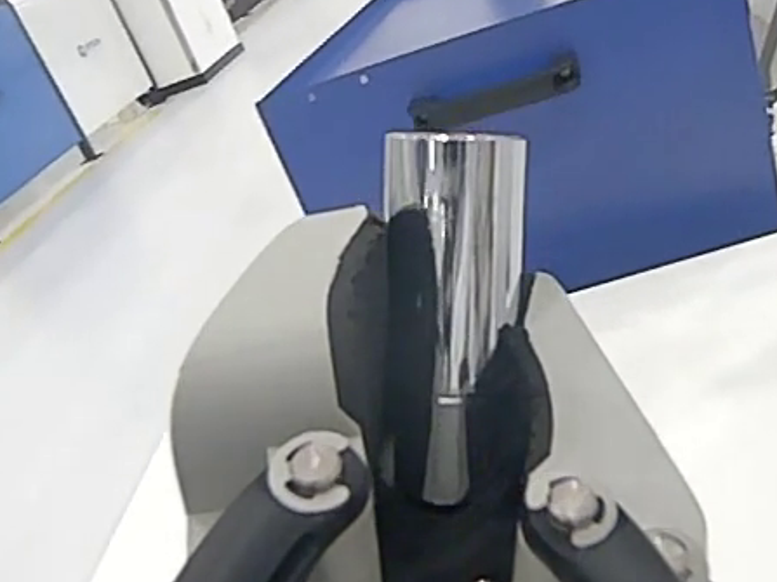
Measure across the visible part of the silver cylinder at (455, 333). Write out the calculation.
Real size ≈ 5.1 cm
Edges: (455, 134), (455, 501)
Size in the image = 501 − 134 = 367 px
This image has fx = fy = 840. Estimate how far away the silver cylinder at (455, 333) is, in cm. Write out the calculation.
Depth = focal length × real size ÷ size in the image = 840 × 5.1 ÷ 367 = 11.7 cm
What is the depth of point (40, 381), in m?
2.54
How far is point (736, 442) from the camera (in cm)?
47.8
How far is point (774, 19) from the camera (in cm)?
241.4
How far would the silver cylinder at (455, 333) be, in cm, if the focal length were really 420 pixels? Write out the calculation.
Depth = focal length × real size ÷ size in the image = 420 × 5.1 ÷ 367 = 5.8 cm
